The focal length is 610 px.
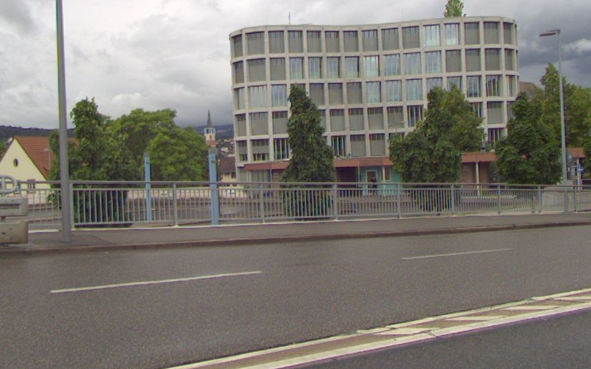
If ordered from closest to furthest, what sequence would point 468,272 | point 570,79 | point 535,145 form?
point 468,272
point 535,145
point 570,79

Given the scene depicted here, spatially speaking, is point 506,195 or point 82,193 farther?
point 506,195

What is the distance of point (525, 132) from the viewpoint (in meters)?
24.5

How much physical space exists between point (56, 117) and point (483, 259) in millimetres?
7590

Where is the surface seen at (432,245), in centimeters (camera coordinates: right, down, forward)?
(251, 108, 1193)

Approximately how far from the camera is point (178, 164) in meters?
56.0

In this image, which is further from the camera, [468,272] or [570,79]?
[570,79]

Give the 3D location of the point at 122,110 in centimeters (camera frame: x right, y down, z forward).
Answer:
(-1653, -679, 5674)

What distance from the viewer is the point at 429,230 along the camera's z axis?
49.8 feet

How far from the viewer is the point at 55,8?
413 inches

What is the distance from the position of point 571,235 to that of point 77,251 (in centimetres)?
1079

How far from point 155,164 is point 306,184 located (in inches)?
1801

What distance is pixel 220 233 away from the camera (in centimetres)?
1231

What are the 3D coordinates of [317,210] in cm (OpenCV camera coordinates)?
(53, 66, 1681)

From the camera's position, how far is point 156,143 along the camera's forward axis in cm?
5534

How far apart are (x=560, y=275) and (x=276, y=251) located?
4287mm

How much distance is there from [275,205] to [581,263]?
7740 mm

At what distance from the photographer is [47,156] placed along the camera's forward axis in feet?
44.8

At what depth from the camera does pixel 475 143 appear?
5991cm

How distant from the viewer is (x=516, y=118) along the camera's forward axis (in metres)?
24.6

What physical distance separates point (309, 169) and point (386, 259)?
7.78m

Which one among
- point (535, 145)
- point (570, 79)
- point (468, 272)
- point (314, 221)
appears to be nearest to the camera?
point (468, 272)

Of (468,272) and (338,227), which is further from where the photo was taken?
(338,227)
